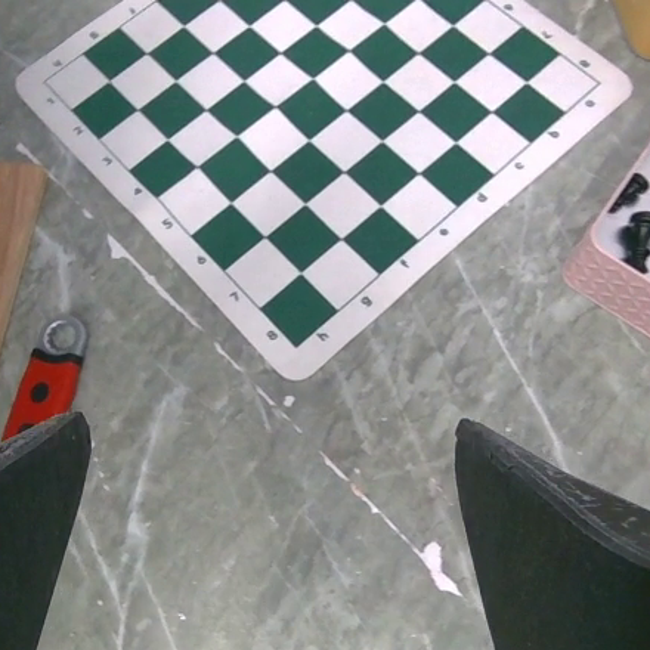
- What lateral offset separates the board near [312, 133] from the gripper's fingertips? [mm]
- I'd say 15 millimeters to the right.
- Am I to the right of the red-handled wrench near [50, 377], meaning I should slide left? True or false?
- True
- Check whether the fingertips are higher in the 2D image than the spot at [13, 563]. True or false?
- True.
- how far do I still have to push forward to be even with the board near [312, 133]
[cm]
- Looks like 33.8 centimeters.
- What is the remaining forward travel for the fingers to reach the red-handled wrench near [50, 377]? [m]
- Approximately 0.165 meters.
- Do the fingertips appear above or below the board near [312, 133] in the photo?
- In the photo, the fingertips are below the board near [312, 133].
